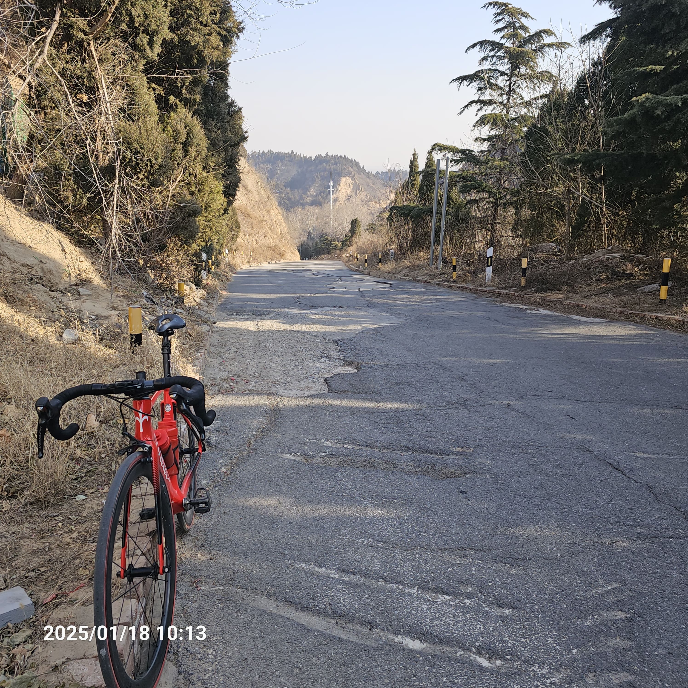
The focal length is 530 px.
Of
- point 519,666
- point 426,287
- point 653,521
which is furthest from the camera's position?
point 426,287

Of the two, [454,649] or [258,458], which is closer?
[454,649]

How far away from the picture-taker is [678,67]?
1193 cm

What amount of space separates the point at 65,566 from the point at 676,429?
5.18 metres

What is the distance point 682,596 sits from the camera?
2.68 metres

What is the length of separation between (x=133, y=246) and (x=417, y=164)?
1535 inches

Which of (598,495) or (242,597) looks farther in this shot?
(598,495)

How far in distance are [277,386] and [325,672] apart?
4.71 m

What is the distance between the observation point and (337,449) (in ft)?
15.5

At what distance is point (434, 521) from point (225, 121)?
17000mm

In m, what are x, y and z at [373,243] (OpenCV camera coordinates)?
(2.58, -8.84, 46.34)

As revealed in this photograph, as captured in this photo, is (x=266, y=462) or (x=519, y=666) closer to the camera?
(x=519, y=666)

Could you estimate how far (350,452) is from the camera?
4637 millimetres

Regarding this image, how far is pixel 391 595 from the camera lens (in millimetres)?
2721

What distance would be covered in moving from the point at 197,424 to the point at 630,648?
2303mm

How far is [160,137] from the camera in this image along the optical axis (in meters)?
9.45

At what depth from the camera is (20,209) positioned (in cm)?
863

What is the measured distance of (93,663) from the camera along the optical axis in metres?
2.13

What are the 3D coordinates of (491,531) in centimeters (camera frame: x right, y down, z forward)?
(93, 119, 333)

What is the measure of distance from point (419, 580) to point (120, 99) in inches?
287

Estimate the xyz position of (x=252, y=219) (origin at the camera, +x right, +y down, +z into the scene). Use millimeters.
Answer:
(-11097, -15014, 63594)

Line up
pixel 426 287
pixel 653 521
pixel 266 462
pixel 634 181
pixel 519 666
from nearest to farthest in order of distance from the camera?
pixel 519 666 < pixel 653 521 < pixel 266 462 < pixel 634 181 < pixel 426 287

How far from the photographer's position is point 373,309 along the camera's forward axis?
548 inches
